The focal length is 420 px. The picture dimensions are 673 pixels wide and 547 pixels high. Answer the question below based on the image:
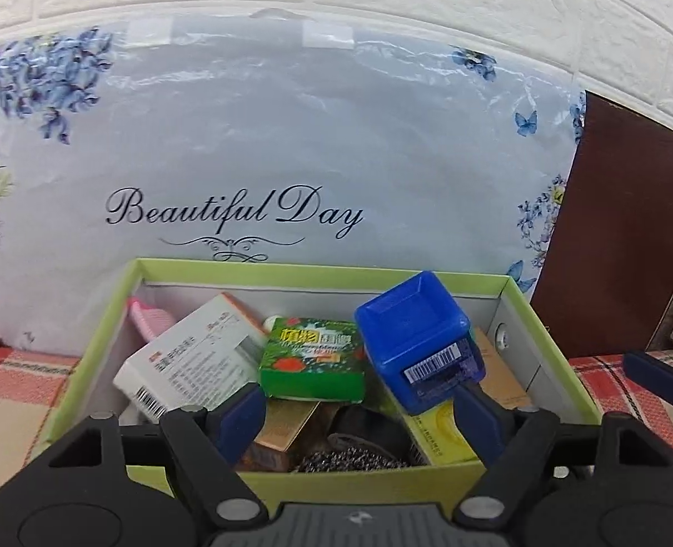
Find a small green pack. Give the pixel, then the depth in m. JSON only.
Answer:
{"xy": [315, 363], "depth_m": 0.229}

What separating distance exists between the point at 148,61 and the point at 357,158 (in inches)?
5.52

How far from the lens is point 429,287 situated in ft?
0.730

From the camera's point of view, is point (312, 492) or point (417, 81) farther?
point (417, 81)

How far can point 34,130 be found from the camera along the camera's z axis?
0.204m

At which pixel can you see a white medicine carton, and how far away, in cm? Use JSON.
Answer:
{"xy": [193, 357], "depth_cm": 20.7}

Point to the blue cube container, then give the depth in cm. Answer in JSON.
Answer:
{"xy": [420, 341], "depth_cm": 20.1}

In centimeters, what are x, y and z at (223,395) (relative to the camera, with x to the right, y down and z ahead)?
(-6.0, 6.3, 20.3)

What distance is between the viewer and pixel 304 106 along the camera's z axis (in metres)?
0.225

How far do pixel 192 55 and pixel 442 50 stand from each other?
0.479ft

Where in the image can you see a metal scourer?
(348, 460)

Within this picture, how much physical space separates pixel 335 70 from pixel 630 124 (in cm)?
22.8

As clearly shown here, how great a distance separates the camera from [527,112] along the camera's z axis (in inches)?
9.31

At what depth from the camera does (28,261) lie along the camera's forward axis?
248mm

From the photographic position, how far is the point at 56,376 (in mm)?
270

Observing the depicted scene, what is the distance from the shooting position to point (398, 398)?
0.217 m

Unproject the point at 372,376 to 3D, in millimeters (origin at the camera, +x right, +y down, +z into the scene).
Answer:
(20, 58, 228)

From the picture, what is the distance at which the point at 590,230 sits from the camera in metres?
0.288

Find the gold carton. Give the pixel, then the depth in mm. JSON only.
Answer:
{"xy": [498, 374], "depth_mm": 234}

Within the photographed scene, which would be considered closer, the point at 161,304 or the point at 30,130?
the point at 30,130

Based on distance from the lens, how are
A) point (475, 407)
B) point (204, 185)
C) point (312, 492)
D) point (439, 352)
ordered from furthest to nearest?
point (204, 185), point (439, 352), point (312, 492), point (475, 407)

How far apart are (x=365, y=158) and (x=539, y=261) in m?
0.163

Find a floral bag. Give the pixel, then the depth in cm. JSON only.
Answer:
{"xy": [254, 163], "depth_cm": 23.9}
